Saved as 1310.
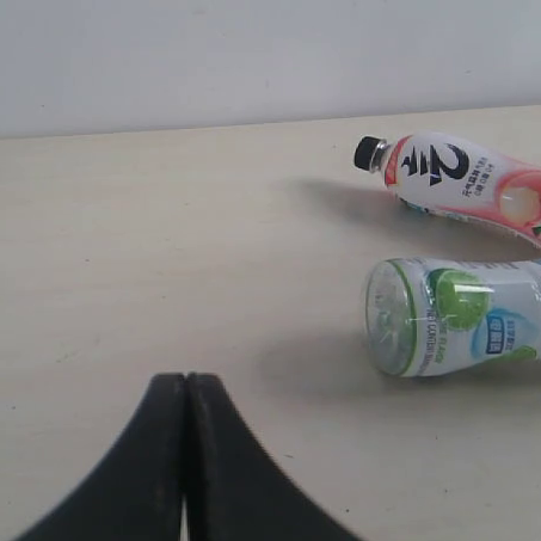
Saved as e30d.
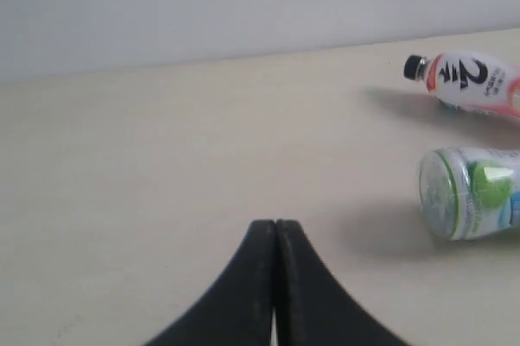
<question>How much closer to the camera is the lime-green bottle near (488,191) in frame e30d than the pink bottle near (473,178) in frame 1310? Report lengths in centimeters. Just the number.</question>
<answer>15.5</answer>
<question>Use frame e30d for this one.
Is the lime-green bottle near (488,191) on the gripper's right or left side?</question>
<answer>right</answer>
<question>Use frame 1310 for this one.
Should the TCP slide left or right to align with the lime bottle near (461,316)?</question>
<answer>right</answer>
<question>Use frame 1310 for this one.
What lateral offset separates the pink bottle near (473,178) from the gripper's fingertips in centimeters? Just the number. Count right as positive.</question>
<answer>22.4</answer>
